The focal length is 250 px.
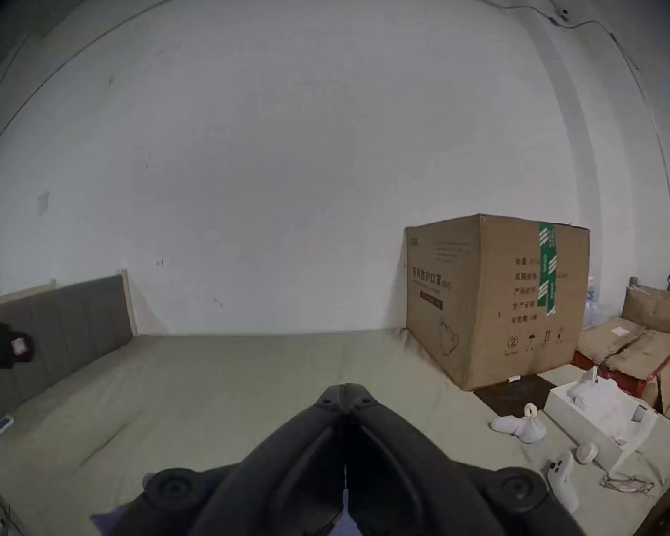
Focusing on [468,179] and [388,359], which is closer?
[388,359]

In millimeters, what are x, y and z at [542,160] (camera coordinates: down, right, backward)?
(-703, 1277, -1083)

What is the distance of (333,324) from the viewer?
1.168 meters

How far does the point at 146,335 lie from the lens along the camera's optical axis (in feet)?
3.585

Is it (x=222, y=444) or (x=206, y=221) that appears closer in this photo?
(x=222, y=444)

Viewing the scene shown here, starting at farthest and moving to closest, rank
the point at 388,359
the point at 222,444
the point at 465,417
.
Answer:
1. the point at 388,359
2. the point at 465,417
3. the point at 222,444

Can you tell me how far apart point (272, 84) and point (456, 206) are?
3.728 ft

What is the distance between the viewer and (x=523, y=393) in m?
0.505

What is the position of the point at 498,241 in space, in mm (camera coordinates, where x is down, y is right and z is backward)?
(-75, 420, -544)

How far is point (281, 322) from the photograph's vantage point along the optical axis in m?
1.155

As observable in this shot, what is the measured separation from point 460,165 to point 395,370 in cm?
104.6

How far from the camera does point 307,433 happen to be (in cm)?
7.0

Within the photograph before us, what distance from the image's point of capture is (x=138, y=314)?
3.647ft

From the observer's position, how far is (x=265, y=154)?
108.3 cm

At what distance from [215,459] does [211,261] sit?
3.065 feet

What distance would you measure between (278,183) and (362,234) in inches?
18.10

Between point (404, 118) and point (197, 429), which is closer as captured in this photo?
point (197, 429)

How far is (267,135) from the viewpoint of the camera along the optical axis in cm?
107.3

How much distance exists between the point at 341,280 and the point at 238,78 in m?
1.238

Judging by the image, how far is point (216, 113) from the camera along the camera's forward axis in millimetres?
1045

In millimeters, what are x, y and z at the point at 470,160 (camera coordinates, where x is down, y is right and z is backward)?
(-581, 706, -1101)

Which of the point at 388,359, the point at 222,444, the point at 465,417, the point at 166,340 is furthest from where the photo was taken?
the point at 166,340

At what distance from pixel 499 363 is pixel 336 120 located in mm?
1212
